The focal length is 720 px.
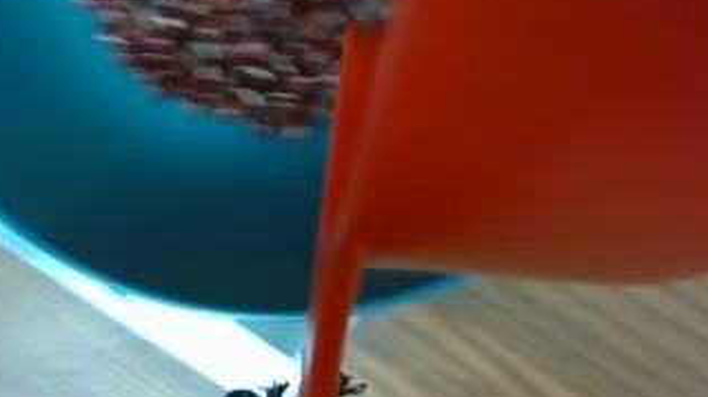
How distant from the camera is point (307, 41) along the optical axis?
0.170 m

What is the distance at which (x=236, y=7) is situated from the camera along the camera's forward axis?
0.169 m

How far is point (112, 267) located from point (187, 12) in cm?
6.7

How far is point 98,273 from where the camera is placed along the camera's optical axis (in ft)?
0.450

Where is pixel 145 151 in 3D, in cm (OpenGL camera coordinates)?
(-5.0, 1.1, -16.8)

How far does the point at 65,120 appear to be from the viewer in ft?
0.530

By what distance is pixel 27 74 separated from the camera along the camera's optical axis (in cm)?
16.0

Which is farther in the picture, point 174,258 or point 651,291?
point 651,291

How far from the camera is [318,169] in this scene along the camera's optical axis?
172 millimetres

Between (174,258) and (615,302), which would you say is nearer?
(174,258)

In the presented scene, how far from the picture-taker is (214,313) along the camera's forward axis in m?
0.135

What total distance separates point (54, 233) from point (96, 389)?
146 mm

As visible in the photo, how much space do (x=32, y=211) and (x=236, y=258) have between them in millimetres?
42

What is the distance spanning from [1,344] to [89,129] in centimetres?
14.3

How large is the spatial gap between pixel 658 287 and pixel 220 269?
0.504ft

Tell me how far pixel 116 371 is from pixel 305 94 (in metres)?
0.147

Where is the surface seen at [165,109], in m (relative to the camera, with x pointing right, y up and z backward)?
(-0.047, 0.022, -0.175)

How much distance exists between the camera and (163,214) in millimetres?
156

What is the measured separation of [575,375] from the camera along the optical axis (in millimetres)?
248

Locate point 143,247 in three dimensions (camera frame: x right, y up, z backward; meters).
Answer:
(-0.044, -0.010, -0.147)
